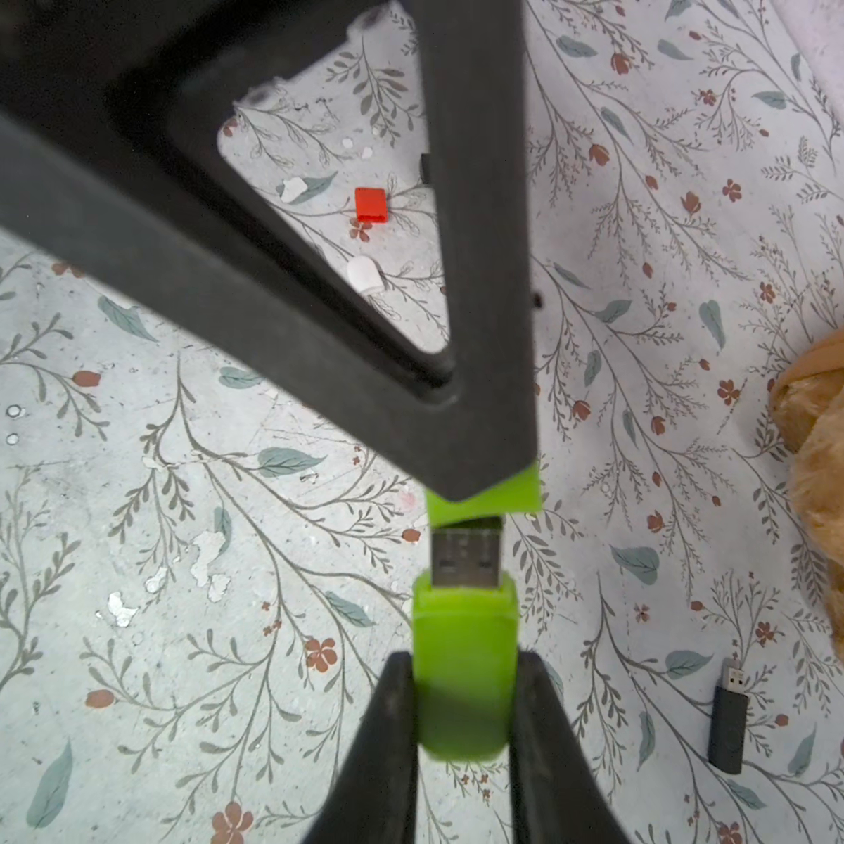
For the tool to point directly at the black drive seen at (729, 719), does it move up or down in the camera picture?

Down.

Would a 0.5 metres advance of the TCP along its approach vector fall short of the red cap seen at (371, 205)?

No.

TCP to the green usb drive seen at (463, 657), side/vertical/depth components?

Left 0.001 metres, up 0.014 metres and back 0.005 metres.

You're trying to reach the red cap seen at (371, 205). Move left or right?

Left.

How far do the fingertips need to slide left or right to match up with the black drive seen at (729, 719)?

Right 0.150 metres.

For the red cap seen at (371, 205), give the up-or-down offset from the gripper's boresight in the wrist image.

Up 0.067 metres.

Distance the end effector must still advance to draw level with the black drive seen at (729, 719)?

0.106 metres.

